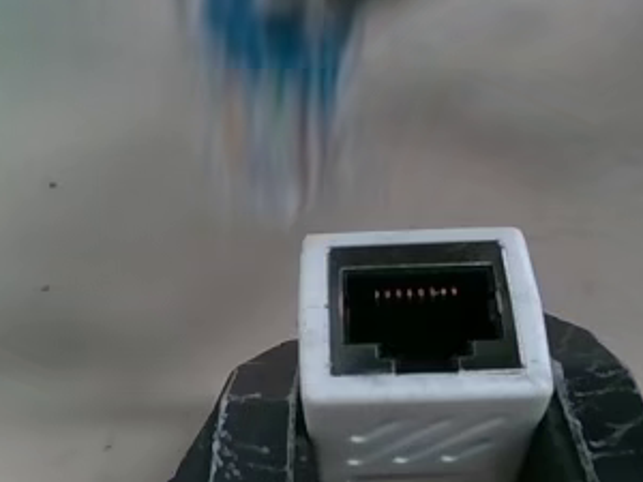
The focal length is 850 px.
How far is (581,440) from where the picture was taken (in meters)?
0.07

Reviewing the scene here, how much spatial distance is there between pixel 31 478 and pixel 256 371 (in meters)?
0.05

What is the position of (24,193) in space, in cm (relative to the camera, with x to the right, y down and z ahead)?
(-4.9, -0.8, 14.1)

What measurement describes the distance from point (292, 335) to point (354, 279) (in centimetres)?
4.1

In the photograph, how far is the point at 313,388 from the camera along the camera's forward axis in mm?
72

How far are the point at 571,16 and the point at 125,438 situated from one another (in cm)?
12.1

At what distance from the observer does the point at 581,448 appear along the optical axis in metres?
0.07

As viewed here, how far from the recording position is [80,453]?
110mm

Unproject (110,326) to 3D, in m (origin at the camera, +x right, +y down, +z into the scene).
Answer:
(-0.031, 0.013, 0.123)

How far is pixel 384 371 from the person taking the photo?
0.241ft

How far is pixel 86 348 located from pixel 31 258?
0.067 feet

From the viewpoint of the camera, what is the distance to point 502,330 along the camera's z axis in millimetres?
75

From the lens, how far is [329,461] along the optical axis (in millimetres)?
78

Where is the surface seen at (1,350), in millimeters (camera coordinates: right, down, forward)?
(-46, 16, 122)

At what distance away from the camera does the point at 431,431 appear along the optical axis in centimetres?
7.4

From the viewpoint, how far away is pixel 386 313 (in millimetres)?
83
